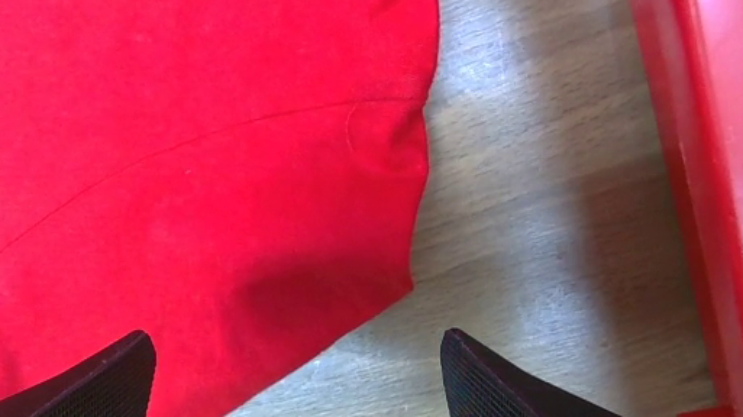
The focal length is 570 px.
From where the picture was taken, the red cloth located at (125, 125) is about 18 cm away.
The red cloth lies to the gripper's left.
